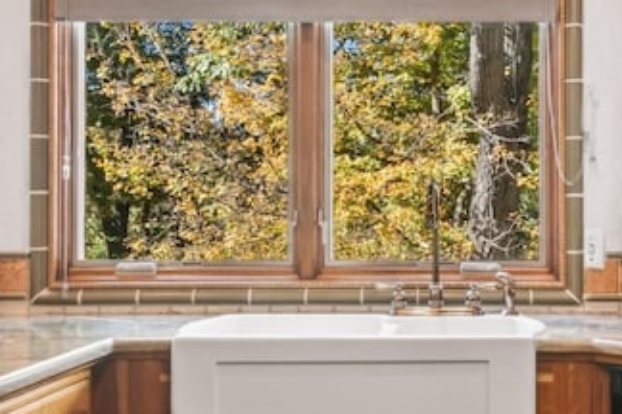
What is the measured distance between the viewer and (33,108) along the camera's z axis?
8.57ft

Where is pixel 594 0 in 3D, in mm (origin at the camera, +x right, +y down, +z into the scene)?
(830, -605, 2501)

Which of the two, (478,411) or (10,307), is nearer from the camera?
(478,411)

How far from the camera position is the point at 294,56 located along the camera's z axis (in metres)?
2.65

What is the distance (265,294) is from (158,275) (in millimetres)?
346

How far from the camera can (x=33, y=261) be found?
2621 millimetres

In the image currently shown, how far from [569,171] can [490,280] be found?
397 mm

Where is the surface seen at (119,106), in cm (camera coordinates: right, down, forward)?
(-59, -31, 272)

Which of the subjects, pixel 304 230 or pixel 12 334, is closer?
pixel 12 334

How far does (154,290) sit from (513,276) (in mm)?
1062

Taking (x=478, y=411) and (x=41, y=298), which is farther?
(x=41, y=298)

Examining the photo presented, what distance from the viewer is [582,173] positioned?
252 cm

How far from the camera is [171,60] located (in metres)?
2.71

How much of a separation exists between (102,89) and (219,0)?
470 mm

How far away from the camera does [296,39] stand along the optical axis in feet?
8.68

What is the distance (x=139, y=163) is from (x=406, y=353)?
1.14 meters

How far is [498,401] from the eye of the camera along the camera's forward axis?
6.53 feet

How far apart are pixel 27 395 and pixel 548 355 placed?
1.13 m

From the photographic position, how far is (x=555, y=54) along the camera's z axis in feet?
8.40

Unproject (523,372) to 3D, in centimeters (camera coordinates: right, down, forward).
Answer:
(48, 38, 198)

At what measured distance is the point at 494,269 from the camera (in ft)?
8.51
